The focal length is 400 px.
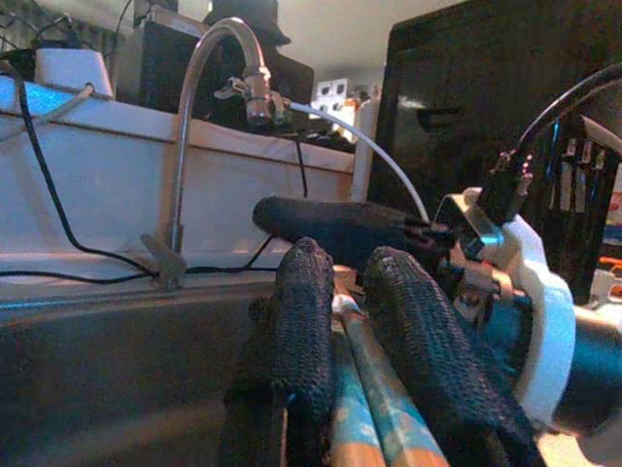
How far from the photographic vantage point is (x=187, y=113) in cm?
49.1

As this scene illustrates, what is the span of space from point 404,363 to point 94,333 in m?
0.464

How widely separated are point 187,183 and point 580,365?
527 mm

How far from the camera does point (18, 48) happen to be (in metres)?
0.433

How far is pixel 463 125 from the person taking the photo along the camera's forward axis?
543 millimetres

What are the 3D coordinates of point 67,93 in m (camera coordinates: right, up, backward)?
(-0.268, 0.152, -0.431)

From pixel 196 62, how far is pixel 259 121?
13.7 cm

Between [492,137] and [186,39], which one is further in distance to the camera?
[186,39]

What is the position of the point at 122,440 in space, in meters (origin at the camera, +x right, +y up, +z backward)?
(-0.219, -0.242, -0.456)

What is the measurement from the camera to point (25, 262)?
0.461 metres

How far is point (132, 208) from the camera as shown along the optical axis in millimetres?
523

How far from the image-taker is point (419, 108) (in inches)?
23.70

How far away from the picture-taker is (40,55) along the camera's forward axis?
16.44 inches

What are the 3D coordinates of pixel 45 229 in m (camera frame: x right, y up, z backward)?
(-0.316, 0.004, -0.467)

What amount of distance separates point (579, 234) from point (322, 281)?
63.6cm

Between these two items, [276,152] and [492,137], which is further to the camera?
[276,152]

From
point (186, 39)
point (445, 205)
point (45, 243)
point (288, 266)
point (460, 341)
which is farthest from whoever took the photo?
point (186, 39)

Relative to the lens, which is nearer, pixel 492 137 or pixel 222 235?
pixel 492 137

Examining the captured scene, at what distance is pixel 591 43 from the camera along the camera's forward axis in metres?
0.432

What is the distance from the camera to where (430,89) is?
0.586m

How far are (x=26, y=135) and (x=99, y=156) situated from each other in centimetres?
7.4

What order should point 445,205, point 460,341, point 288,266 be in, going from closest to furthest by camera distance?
1. point 460,341
2. point 288,266
3. point 445,205

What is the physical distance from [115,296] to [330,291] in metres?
0.463
